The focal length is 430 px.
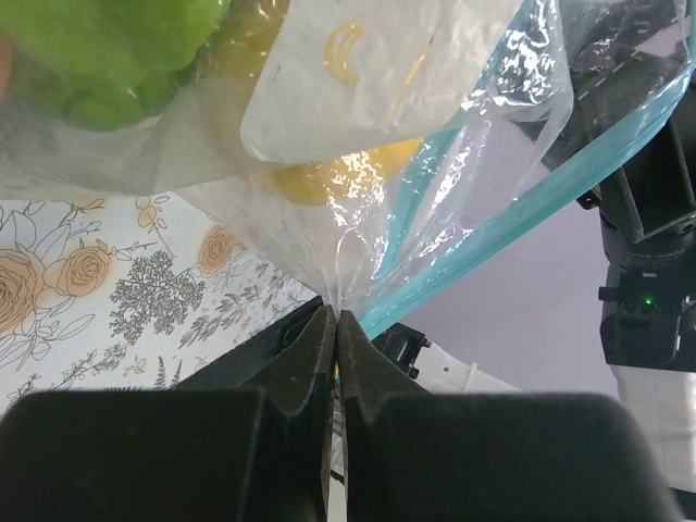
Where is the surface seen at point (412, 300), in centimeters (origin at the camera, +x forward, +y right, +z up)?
(15.4, 2.6, -1.3)

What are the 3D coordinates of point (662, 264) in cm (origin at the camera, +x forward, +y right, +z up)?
(26.7, 20.5, 0.0)

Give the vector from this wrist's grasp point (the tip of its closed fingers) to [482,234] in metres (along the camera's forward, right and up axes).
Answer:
(0.001, 0.052, 0.029)

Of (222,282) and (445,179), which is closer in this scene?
(445,179)

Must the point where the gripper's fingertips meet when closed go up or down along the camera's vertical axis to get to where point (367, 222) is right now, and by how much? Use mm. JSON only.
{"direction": "up", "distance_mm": 31}

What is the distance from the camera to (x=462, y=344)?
817mm

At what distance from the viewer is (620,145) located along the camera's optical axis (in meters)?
0.143

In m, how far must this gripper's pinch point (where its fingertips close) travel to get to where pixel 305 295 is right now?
0.369

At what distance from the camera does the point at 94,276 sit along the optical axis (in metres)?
0.212

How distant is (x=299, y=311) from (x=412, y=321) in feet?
1.270

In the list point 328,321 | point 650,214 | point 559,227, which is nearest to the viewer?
point 328,321

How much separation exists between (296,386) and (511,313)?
762 millimetres

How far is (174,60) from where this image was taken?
0.293 ft

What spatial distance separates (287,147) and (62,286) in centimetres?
15.5

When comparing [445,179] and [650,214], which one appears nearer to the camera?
[445,179]

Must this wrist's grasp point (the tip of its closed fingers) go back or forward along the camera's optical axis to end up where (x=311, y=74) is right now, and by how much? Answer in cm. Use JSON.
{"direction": "back", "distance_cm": 5.6}

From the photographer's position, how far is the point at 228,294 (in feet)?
1.130

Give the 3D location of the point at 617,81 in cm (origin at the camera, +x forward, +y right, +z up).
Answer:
(14.0, 9.2, 6.1)

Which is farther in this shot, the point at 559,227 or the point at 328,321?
the point at 559,227

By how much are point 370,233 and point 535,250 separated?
67.5cm

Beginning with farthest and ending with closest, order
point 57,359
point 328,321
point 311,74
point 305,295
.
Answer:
point 305,295
point 57,359
point 328,321
point 311,74

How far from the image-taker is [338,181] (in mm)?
124

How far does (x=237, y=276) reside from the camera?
0.346 metres

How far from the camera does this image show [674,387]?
0.318m

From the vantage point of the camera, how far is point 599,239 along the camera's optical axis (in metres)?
0.687

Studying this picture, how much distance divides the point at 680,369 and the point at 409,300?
0.269m

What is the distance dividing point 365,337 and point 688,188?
152 millimetres
